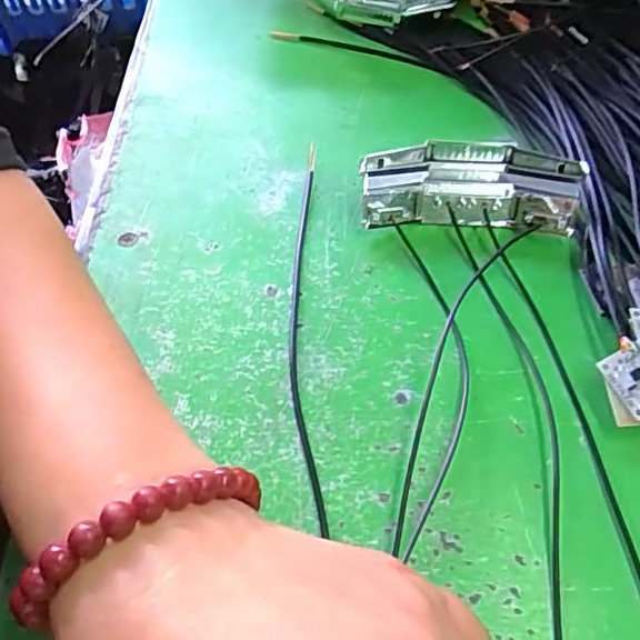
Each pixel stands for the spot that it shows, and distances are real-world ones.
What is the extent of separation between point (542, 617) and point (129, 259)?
225mm

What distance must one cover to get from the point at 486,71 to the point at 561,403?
0.698 ft

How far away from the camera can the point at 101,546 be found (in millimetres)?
145

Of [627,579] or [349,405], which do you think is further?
[349,405]

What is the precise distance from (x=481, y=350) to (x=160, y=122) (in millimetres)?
227

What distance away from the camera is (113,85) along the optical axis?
0.872m

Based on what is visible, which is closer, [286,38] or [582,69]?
[582,69]

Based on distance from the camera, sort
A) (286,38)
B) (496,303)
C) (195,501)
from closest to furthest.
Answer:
(195,501) → (496,303) → (286,38)

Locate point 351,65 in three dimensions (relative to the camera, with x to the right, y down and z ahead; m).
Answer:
(0.019, -0.157, 0.391)

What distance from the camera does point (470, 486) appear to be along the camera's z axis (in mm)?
226

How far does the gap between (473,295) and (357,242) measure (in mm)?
60

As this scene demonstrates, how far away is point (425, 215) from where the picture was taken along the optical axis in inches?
11.89

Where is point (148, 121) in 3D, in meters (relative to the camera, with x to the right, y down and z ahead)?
(-0.098, -0.113, 0.362)

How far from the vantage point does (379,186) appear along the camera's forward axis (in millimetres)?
295

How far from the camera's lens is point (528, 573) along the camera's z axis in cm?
20.8

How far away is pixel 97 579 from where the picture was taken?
0.141 metres

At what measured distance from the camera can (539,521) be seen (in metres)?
0.217

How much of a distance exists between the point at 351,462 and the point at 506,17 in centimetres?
32.1

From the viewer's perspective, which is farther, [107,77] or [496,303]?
[107,77]

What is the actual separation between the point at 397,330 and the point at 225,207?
114mm

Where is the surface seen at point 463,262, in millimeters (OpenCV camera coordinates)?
(66, -26, 293)

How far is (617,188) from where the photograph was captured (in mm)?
305

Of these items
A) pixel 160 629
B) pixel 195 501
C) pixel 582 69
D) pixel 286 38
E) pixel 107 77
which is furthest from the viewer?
pixel 107 77
